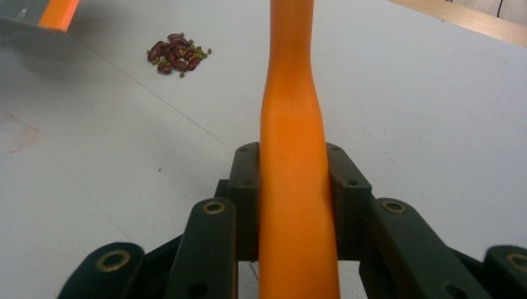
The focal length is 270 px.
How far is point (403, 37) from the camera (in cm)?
29.7
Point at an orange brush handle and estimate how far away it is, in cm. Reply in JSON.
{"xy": [298, 269], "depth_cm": 7.1}
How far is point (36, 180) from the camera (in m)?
0.19
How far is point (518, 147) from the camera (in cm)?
21.7
